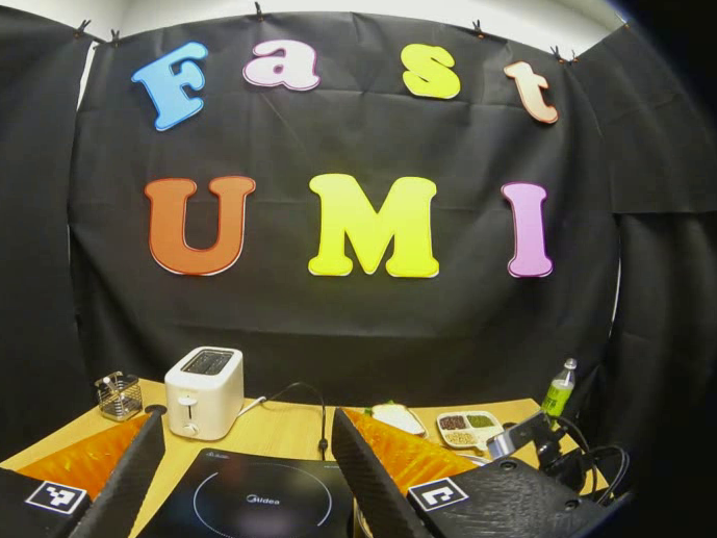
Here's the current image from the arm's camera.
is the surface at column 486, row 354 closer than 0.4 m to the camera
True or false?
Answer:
false
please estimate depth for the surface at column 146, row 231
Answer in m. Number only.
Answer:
0.758
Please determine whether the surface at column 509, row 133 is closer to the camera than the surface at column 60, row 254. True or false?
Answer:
false
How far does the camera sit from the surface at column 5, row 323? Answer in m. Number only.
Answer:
0.452
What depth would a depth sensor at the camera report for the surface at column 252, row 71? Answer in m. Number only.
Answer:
0.793
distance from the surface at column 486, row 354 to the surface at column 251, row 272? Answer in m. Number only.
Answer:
0.707
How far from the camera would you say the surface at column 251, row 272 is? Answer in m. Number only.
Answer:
0.805
